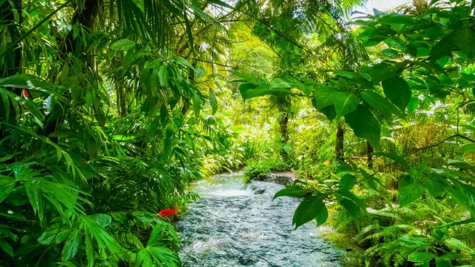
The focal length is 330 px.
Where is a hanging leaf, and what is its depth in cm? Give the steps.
Position in the image: (364, 125)
Endpoints: (353, 111), (379, 146)
Size in the image = √((379 - 353)² + (146 - 111)²) = 44 px
True size ≈ 14.8 cm
Depth = focal length · true size / size in the image = 330 · 14.8 / 44 = 111.0 cm
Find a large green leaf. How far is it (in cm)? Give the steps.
Position in the image: (264, 92)
Endpoints: (240, 92), (292, 91)
Size in the image = √((292 - 240)² + (92 - 91)²) = 52 px
True size ≈ 18.3 cm
Depth = focal length · true size / size in the image = 330 · 18.3 / 52 = 116.1 cm
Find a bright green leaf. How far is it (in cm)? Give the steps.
Position in the image: (311, 211)
Endpoints: (292, 221), (324, 204)
Size in the image = √((324 - 292)² + (221 - 204)²) = 36 px
True size ≈ 13.2 cm
Depth = focal length · true size / size in the image = 330 · 13.2 / 36 = 121.0 cm
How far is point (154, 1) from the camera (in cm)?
175.2
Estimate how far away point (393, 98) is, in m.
1.15
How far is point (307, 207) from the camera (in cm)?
117.9
